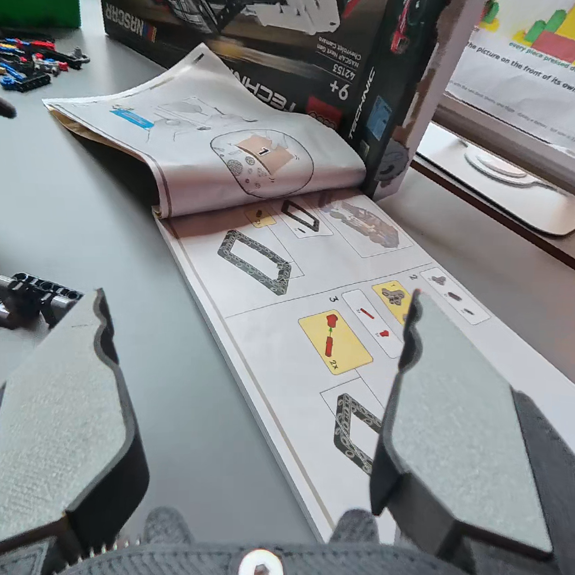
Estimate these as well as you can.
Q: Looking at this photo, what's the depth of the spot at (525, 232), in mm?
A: About 392 mm.
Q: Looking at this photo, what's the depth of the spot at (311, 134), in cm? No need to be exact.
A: About 34 cm.
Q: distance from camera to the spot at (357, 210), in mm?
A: Roughly 334 mm.
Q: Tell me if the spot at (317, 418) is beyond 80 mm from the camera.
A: Yes.
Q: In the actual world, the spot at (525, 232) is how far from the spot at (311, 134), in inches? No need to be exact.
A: That's roughly 9 in.
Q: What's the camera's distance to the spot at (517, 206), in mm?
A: The spot at (517, 206) sits about 420 mm away.
